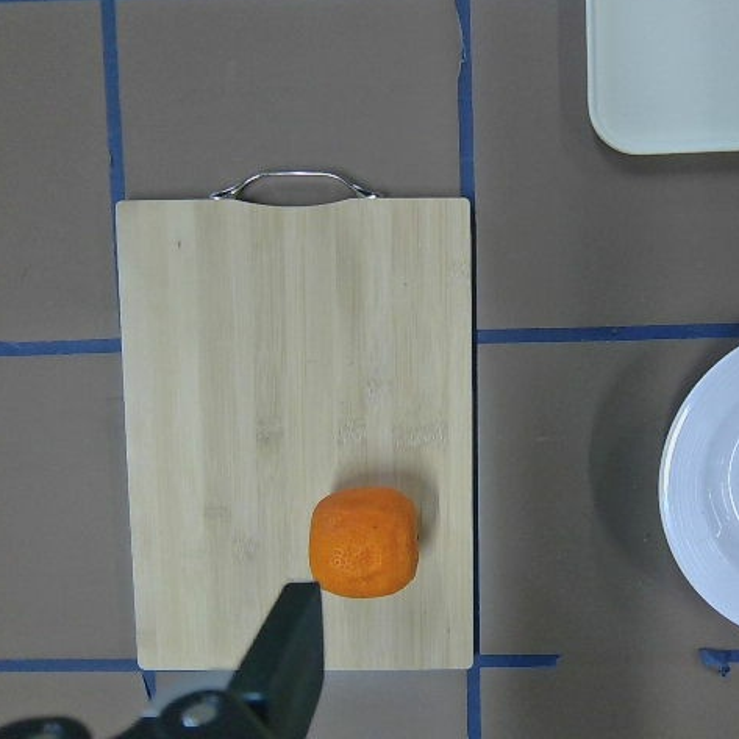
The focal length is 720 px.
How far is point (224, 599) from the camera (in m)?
0.531
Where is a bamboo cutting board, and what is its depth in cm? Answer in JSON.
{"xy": [297, 336], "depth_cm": 51.0}
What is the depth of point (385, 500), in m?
0.491
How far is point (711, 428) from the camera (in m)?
0.494
